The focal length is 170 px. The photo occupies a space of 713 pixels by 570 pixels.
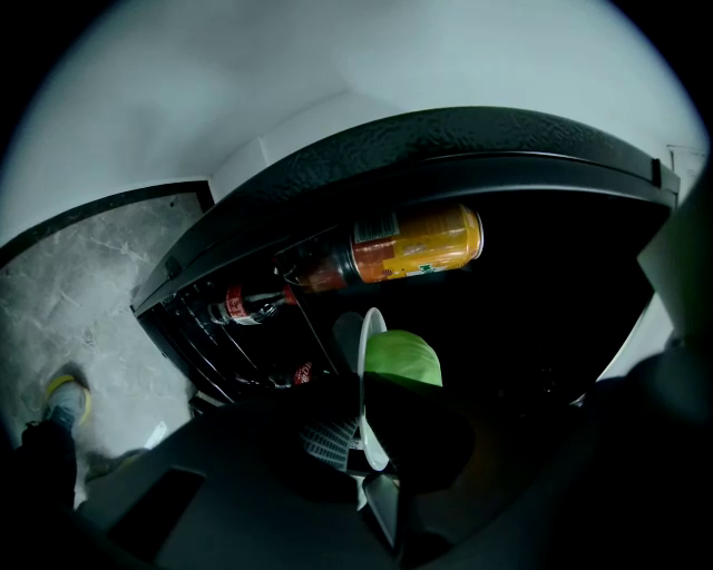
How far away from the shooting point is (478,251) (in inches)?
5.00

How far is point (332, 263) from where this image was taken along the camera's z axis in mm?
150

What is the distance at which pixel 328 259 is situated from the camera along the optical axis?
0.15 meters

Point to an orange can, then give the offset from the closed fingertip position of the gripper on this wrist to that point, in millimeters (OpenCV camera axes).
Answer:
(419,245), offset (43, -86, 21)

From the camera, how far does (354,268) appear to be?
147 millimetres

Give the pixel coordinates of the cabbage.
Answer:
(402, 360)

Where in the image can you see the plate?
(374, 321)
